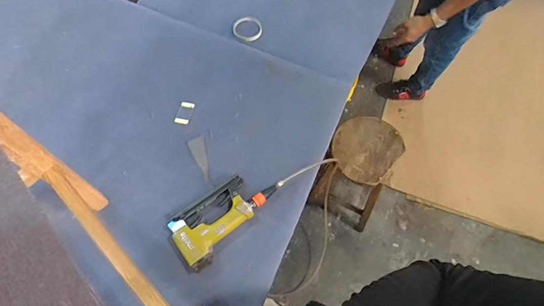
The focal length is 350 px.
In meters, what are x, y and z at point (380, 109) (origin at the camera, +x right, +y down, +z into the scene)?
(0.628, -0.251, 2.034)

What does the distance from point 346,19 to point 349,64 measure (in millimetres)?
144

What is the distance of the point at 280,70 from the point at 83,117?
1.730 feet

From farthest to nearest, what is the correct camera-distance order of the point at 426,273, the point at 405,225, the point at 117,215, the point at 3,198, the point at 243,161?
the point at 405,225, the point at 243,161, the point at 117,215, the point at 426,273, the point at 3,198

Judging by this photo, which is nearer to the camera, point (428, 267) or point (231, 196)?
point (428, 267)

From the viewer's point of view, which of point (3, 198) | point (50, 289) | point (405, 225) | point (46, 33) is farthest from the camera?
point (405, 225)

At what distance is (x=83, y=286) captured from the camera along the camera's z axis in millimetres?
168

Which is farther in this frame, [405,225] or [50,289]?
[405,225]

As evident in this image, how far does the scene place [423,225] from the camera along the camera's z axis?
1.672 m

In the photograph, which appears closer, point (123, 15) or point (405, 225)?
point (123, 15)

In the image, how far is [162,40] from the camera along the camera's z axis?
0.999 m

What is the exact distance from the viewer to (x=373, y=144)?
1289mm

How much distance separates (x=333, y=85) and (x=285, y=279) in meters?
0.945

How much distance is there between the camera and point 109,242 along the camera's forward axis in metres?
0.523

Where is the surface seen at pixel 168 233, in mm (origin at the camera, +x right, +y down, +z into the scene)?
(-226, 175, 764)

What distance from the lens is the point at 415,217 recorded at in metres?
1.681

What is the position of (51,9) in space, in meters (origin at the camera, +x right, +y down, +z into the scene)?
(-0.646, -0.421, 1.021)

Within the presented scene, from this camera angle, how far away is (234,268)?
29.28 inches

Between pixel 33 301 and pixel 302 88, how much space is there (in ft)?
2.756

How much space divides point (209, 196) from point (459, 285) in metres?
0.565

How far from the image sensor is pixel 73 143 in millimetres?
862

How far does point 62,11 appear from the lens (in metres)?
1.013

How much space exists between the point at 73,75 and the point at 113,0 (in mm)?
264
